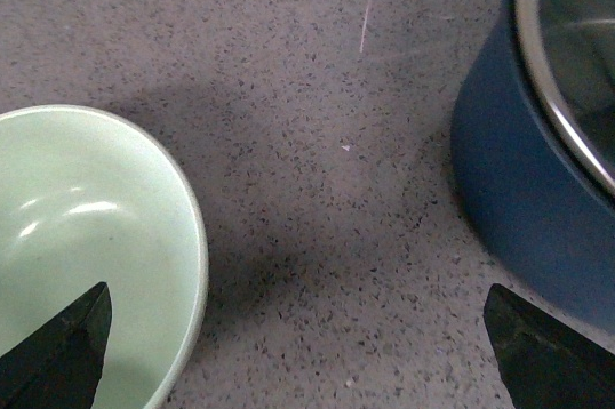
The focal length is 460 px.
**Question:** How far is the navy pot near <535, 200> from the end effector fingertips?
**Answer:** 0.086 meters

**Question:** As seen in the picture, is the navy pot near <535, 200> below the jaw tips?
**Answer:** no

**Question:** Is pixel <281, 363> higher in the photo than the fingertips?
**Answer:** no

